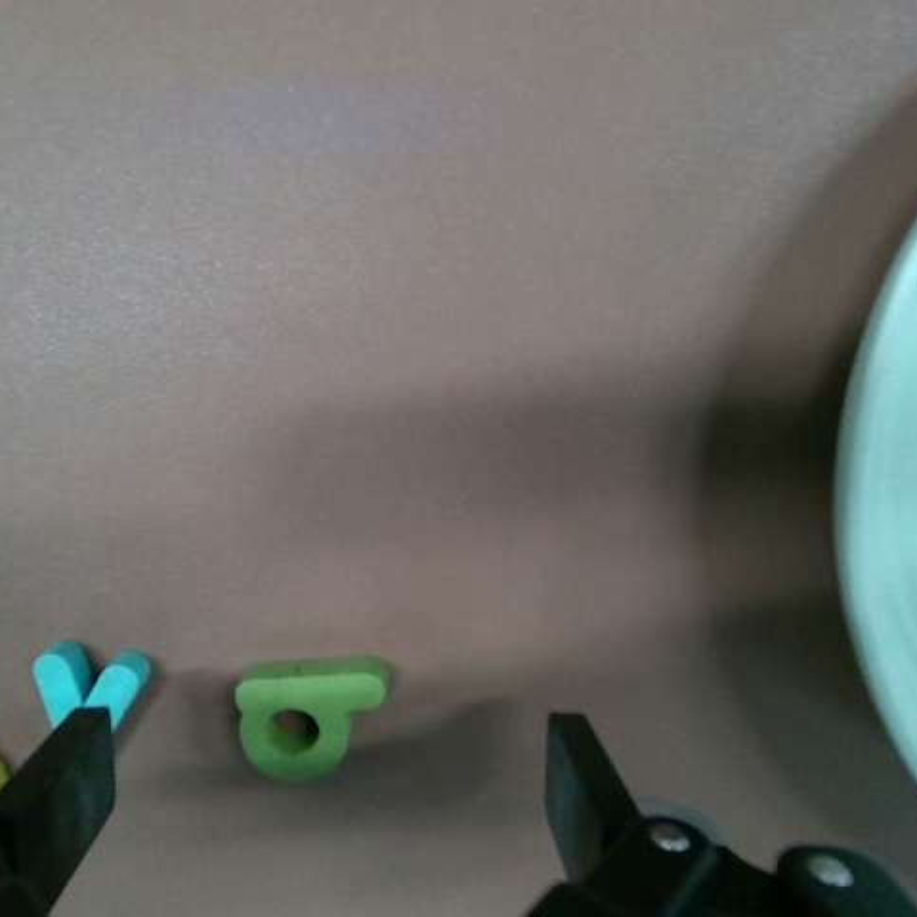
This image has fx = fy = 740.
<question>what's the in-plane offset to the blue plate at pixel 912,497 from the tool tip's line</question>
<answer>Right: 0.114 m and up: 0.055 m.</answer>
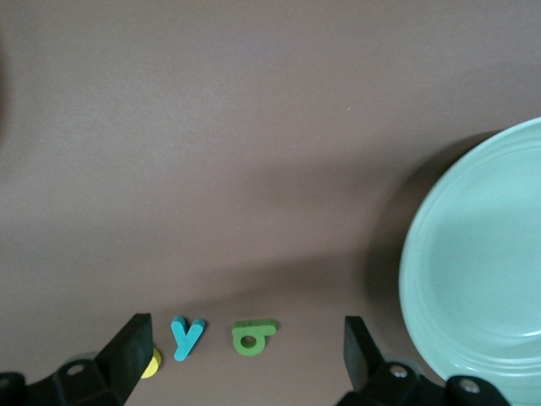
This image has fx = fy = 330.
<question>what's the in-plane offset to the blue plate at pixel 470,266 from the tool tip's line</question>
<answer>Right: 0.151 m and up: 0.009 m.</answer>
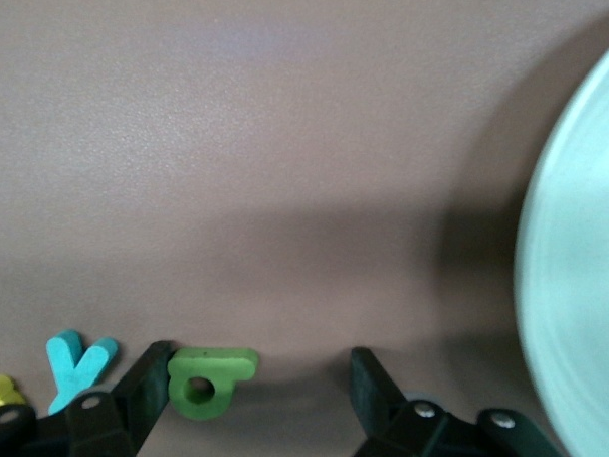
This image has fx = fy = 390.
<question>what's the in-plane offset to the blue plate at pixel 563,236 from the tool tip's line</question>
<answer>Right: 0.103 m and up: 0.057 m.</answer>
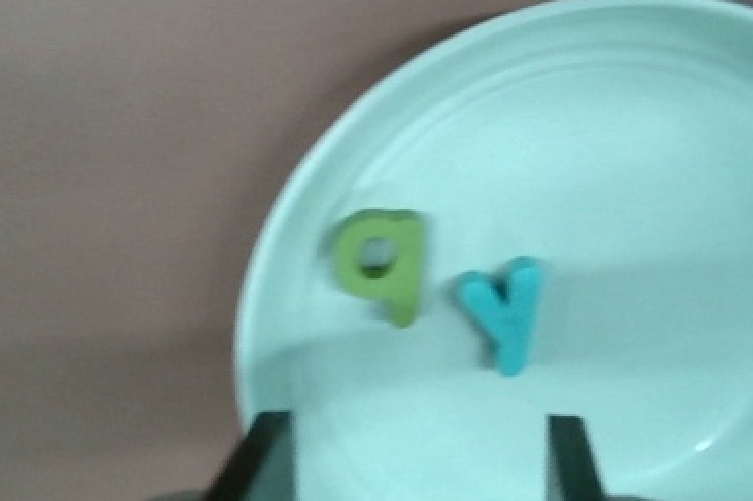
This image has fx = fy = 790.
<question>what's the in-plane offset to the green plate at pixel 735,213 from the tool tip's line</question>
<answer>Right: 0.086 m and up: 0.040 m.</answer>
